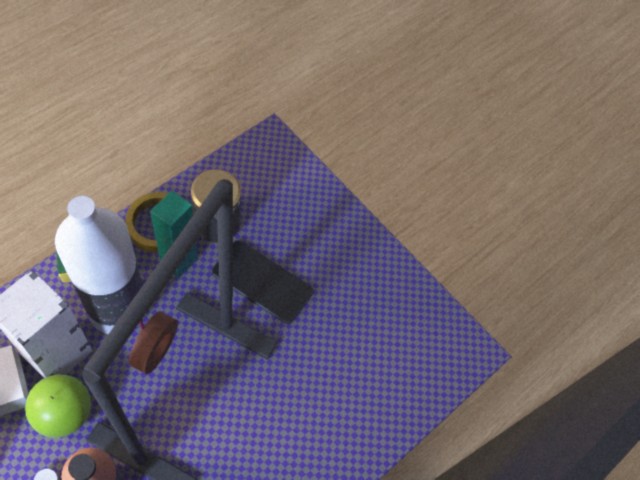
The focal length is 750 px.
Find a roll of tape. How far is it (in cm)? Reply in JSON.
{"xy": [150, 341], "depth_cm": 74.1}
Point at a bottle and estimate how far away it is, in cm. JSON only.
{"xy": [99, 261], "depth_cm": 90.6}
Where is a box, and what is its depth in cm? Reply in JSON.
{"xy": [42, 326], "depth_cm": 92.4}
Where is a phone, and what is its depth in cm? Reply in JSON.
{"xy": [267, 283], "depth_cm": 117.1}
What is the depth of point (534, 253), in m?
2.15
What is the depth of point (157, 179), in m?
2.12
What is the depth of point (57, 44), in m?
2.30
